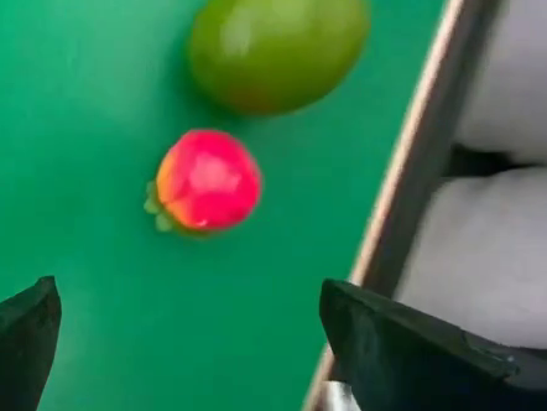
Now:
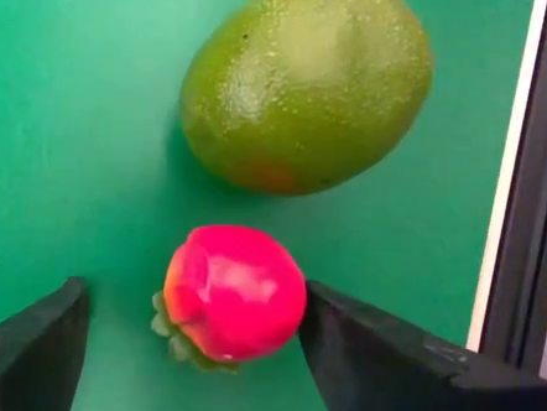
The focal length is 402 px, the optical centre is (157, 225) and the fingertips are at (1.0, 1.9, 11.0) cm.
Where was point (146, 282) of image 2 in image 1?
[143, 177]
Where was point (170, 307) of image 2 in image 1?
[160, 190]
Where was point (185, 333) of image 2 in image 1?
[169, 209]
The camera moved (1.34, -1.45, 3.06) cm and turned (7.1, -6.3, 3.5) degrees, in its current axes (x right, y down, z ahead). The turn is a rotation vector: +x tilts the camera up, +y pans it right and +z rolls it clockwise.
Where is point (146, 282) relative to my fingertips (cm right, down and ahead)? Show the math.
Same point in image 1: (143, 177)
Lens distortion: small
Corrected for the turn = (143, 177) rotated by (-7.1, 6.3, -3.5) degrees = (186, 227)
Disparity in y = 227 − 282 = -55 px
Pixels from centre = 227 − 225 = 2 px
Depth = (focal length × move down − pixels from centre × move ahead) / disparity = (402 × (-1.45) − 2 × 3.06) / (-55) = (-582.9 − 6.12) / (-55) = -589.02 / (-55) = 10.7 cm
Right of the camera = (x − centre x) × depth / focal length = (146 − 157) × 10.7 / 402 = -0.3 cm
Down from the camera = (y − centre y) × depth / focal length = (282 − 225) × 10.7 / 402 = 1.5 cm
Offset = (right, down, depth) − fingertips = (-0.3, 1.5, 10.7) − (1.0, 1.9, 11.0) = (-1.3, -0.4, -0.3) cm
Between the fingers? yes
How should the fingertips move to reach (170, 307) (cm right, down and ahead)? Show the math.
Same point in image 1: (160, 190)
Lens distortion: small
Corrected for the turn = (160, 190) rotated by (-7.1, 6.3, -3.5) degrees = (204, 238)
Disparity in y = 238 − 307 = -69 px
Pixels from centre = 238 − 225 = 13 px
Depth = (focal length × move down − pixels from centre × move ahead) / disparity = (402 × (-1.45) − 13 × 3.06) / (-69) = (-582.9 − 39.78) / (-69) = -622.68 / (-69) = 9.0 cm
Right of the camera = (x − centre x) × depth / focal length = (170 − 157) × 9.0 / 402 = 0.3 cm
Down from the camera = (y − centre y) × depth / focal length = (307 − 225) × 9.0 / 402 = 1.8 cm
Offset = (right, down, depth) − fingertips = (0.3, 1.8, 9.0) − (1.0, 1.9, 11.0) = (-0.7, -0.1, -2.0) cm
Between the fingers? yes
